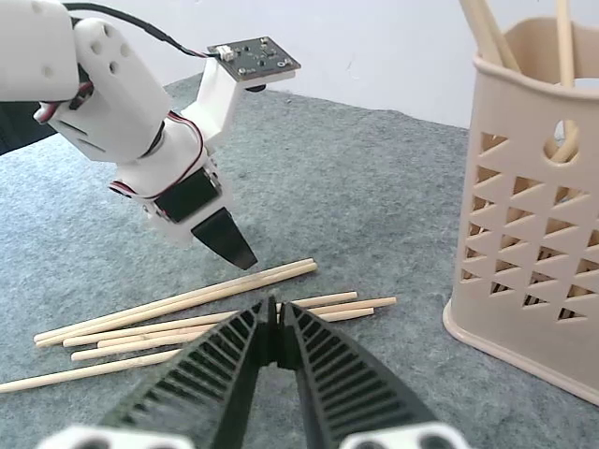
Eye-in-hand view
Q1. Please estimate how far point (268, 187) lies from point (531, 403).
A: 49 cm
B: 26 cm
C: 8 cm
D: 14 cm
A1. B

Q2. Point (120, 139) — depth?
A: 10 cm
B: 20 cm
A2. B

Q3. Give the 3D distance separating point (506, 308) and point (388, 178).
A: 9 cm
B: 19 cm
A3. B

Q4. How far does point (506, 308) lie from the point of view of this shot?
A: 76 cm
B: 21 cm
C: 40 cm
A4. B

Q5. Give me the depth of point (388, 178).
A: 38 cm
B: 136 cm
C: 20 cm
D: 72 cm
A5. A

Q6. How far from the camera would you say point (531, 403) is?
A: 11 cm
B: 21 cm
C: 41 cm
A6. B

